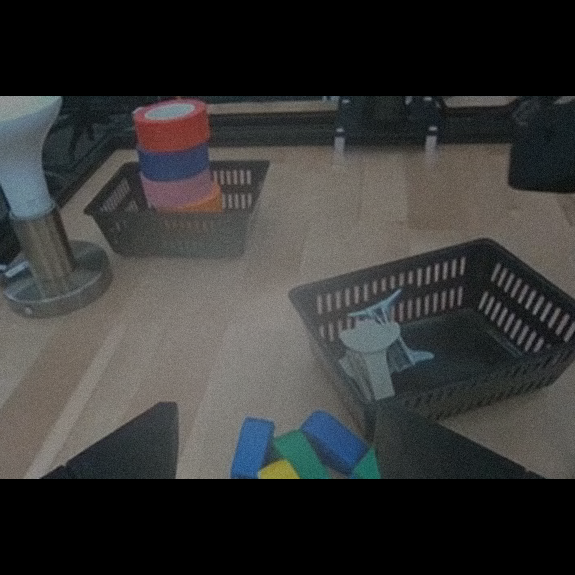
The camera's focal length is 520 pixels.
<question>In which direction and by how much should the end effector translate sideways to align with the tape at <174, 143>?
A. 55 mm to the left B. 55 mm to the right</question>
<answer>A</answer>
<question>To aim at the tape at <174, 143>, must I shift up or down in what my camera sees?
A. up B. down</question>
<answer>A</answer>
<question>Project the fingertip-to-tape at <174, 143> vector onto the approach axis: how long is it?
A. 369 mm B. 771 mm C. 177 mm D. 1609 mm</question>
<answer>A</answer>
